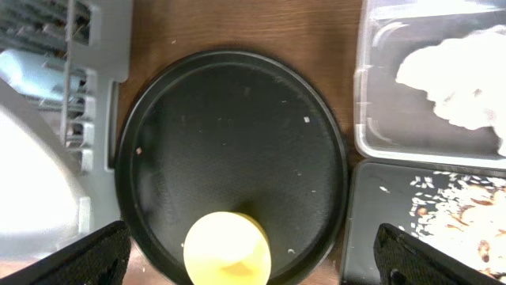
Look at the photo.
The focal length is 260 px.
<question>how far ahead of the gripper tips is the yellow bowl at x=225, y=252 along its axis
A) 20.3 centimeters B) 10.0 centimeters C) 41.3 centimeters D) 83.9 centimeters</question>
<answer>A</answer>
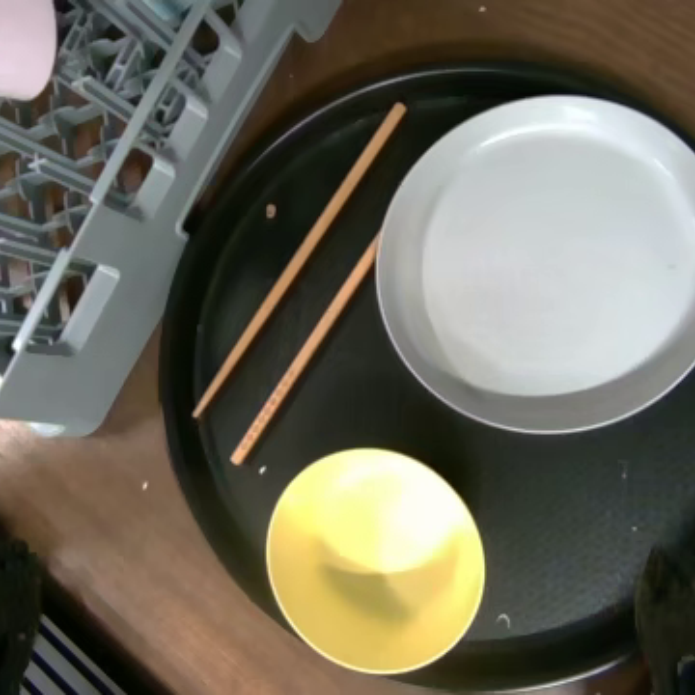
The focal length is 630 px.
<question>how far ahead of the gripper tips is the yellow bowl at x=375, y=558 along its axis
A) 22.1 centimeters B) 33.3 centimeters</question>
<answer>A</answer>
